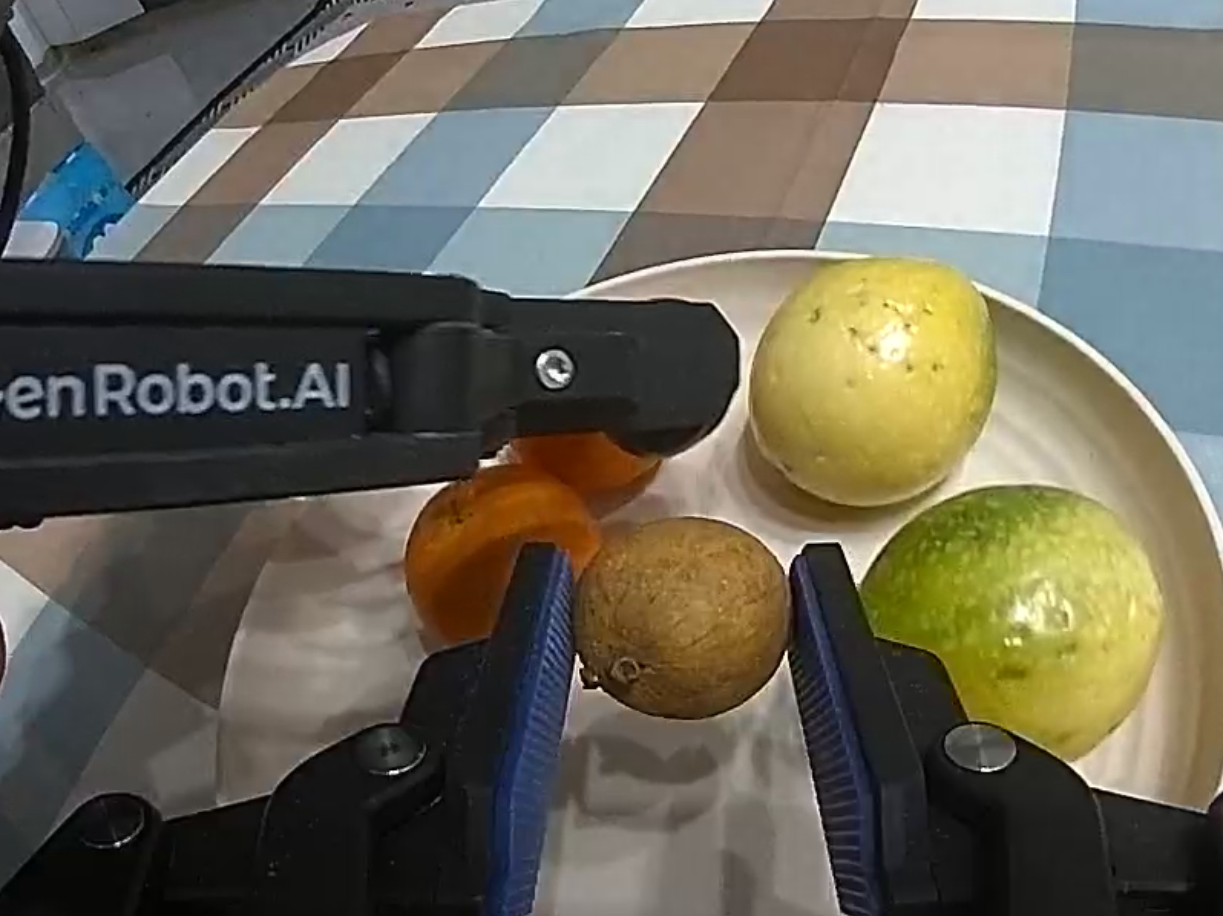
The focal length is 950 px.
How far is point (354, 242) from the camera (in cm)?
35.0
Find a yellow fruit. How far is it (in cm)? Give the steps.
Location: (872, 380)
Opposite edges: (858, 508), (885, 258)
Span in pixels = √((885 − 858)² + (508 − 258)²) = 251 px
Physical span ≈ 4.9 cm
Depth = focal length × physical span ÷ span in pixels = 950 × 4.9 ÷ 251 = 18.5 cm
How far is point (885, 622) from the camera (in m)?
0.14
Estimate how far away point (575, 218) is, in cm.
32.0
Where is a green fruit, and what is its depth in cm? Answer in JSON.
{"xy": [1013, 610], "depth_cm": 12.7}
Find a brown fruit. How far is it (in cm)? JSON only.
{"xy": [684, 641], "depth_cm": 11.3}
